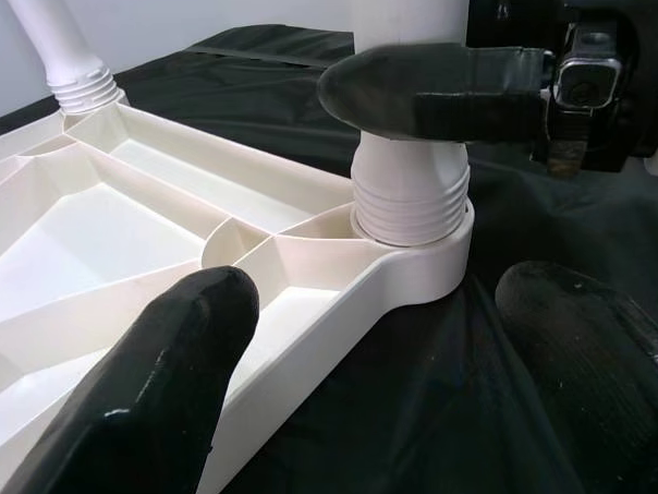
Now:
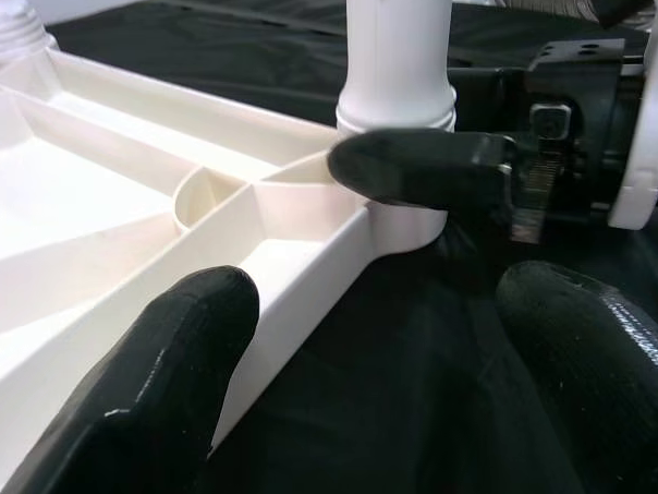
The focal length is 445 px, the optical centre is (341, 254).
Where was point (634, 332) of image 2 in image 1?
on the gripper
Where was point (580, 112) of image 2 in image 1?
moved
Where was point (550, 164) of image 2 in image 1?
moved
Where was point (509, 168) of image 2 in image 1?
moved
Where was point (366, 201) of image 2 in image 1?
moved
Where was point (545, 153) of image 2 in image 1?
moved
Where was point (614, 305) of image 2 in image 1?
on the gripper
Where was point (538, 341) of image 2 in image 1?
on the gripper
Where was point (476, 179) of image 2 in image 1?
moved
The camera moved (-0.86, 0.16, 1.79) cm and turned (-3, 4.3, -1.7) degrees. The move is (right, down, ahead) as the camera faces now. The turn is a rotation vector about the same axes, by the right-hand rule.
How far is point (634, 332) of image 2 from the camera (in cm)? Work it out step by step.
Match in image 1: it moves with the camera, so can't triangulate
Depth by eye ≈ 6.4 cm
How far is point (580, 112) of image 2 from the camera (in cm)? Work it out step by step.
Match in image 1: it moved, so can't triangulate
Depth by eye ≈ 13.4 cm
